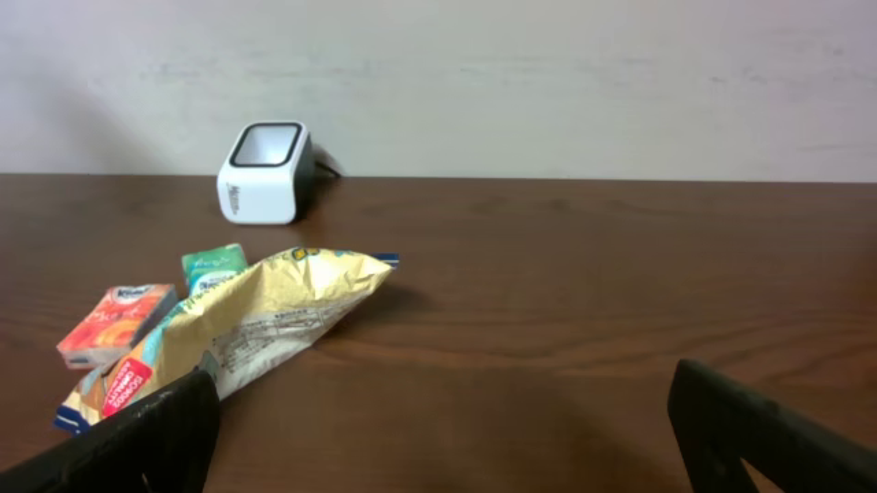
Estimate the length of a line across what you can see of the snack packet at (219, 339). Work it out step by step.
True size ≈ 21.0 cm
Edge pixels: (70, 430), (359, 254)
Size in the image = √((359 − 70)² + (430 − 254)²) = 338 px
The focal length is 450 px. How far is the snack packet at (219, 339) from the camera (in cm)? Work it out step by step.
Distance from the camera = focal length × true size ÷ size in the image = 450 × 21.0 ÷ 338 = 28.0 cm
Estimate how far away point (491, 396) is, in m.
0.30
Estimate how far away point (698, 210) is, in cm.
50.8
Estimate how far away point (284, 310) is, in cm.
29.2
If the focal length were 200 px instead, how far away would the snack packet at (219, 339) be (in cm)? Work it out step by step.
Distance from the camera = focal length × true size ÷ size in the image = 200 × 21.0 ÷ 338 = 12.4 cm
